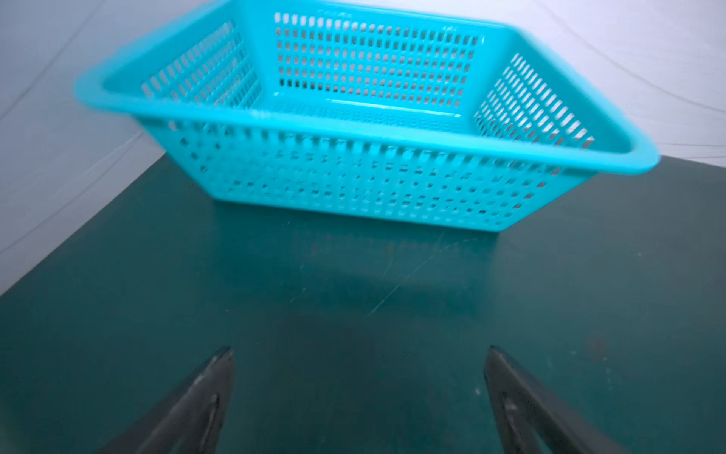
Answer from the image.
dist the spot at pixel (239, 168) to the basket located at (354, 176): 87 millimeters
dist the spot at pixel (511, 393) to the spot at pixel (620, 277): 215 millimeters
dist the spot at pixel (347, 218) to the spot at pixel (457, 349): 129 millimeters
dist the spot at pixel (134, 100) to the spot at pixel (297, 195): 112 millimeters
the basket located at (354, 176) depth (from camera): 185 millimeters
